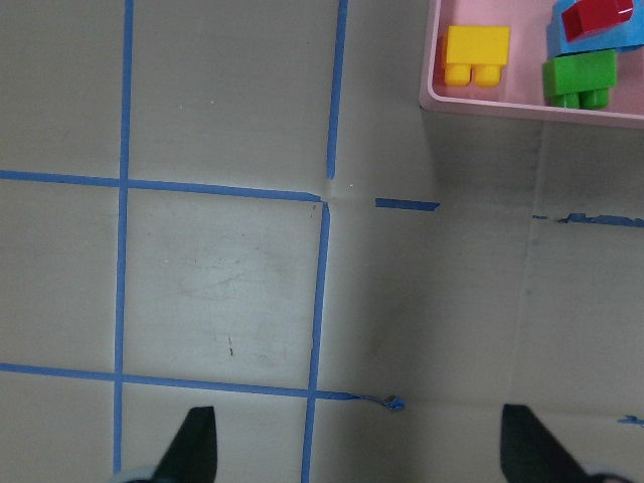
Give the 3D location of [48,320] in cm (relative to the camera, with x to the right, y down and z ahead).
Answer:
(-33.6, 9.4, 56.8)

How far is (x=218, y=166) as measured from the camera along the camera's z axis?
541mm

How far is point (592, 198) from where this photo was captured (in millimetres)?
534

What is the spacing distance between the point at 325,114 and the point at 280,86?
0.06 meters

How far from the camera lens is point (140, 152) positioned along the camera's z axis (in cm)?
54.2

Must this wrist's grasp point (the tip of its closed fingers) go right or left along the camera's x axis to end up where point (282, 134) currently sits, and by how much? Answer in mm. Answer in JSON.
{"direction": "left", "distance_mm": 61}

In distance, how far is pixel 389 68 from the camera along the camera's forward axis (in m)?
0.52

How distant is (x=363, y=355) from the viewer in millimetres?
563

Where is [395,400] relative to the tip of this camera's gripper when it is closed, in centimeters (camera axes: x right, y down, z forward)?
(7.4, 13.4, 40.8)

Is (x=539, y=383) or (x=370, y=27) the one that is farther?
(x=539, y=383)

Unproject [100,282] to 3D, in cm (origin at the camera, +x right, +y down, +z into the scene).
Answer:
(-27.0, 4.7, 56.1)

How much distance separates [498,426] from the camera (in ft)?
1.86

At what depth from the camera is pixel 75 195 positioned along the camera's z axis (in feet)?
1.80

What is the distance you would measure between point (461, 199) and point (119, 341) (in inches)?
17.46

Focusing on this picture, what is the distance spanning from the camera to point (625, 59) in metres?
0.52

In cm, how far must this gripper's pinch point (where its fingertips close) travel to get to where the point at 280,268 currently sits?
40.0

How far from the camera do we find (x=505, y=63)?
48.9cm

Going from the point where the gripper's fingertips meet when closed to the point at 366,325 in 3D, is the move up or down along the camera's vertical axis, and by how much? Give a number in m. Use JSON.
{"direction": "down", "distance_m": 0.041}

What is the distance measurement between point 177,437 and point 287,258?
42.8cm

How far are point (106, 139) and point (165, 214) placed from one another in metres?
0.11

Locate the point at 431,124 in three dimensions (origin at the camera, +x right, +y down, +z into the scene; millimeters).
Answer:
(121, -135, 529)

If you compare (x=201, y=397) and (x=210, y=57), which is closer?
(x=210, y=57)

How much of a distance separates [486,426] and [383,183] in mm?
321

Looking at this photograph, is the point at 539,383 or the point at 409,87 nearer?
the point at 409,87

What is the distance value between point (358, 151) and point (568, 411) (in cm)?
40.2
